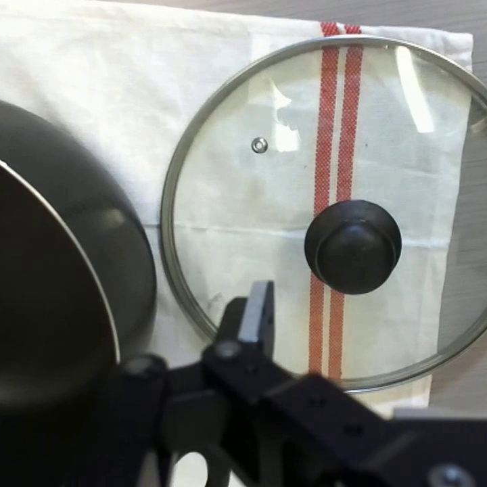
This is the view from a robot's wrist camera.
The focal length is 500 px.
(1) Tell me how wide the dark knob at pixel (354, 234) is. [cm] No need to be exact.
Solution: 5 centimeters.
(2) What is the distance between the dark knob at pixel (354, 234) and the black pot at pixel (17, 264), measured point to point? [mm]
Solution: 242 millimeters.
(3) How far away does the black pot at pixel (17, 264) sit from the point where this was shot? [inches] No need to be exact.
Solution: 14 inches.
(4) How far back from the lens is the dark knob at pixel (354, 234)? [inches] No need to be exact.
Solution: 11 inches.
